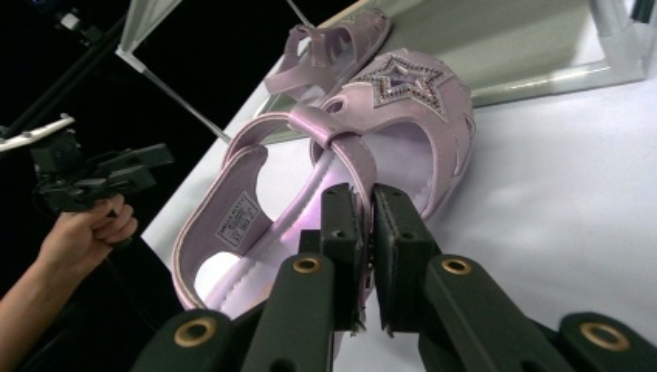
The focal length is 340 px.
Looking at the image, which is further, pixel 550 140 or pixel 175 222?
pixel 175 222

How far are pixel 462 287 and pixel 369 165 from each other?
60mm

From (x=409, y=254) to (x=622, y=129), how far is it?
0.128m

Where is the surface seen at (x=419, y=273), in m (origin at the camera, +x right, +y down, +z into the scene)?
(0.020, 0.019, 0.074)

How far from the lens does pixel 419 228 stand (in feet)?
0.255

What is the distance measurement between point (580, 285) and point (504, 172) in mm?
64

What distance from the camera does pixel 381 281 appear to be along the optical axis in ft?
0.272

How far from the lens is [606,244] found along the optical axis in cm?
11.7

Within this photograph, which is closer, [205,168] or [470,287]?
[470,287]

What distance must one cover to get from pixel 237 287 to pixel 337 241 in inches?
3.91

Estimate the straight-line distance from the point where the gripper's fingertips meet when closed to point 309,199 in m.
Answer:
0.055

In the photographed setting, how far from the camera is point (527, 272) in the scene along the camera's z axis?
5.11 inches

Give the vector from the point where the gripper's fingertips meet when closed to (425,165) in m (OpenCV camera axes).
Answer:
(0.036, -0.016, 0.044)

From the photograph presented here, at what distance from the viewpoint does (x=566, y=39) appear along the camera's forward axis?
186mm

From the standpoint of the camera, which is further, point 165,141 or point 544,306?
point 165,141

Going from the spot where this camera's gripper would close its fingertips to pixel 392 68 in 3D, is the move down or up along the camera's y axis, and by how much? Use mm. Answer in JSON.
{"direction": "up", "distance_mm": 63}

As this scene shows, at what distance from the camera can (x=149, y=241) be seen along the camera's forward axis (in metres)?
0.563

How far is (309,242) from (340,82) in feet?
0.966

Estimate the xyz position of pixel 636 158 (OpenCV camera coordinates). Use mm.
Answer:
(117, -10, 127)

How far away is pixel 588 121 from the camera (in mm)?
150

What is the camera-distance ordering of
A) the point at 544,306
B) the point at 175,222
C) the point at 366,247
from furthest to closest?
the point at 175,222 → the point at 544,306 → the point at 366,247

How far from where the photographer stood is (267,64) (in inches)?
54.26

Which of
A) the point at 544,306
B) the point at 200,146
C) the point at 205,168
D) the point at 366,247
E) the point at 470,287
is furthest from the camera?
the point at 200,146

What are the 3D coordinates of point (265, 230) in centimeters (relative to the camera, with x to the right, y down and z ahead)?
(-3.2, 2.3, 17.6)

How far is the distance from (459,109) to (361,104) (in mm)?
51

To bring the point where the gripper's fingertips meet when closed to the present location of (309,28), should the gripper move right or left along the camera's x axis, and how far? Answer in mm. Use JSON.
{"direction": "left", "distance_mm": 28}

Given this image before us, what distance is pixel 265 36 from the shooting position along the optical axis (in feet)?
4.454
